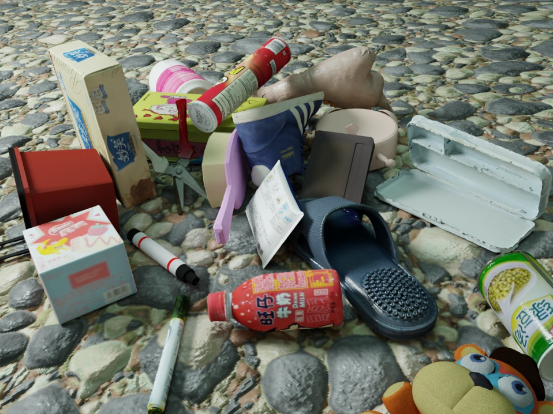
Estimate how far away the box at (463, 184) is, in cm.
69.7
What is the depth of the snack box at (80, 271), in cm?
61.2
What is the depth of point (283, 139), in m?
0.77
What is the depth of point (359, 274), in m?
0.57
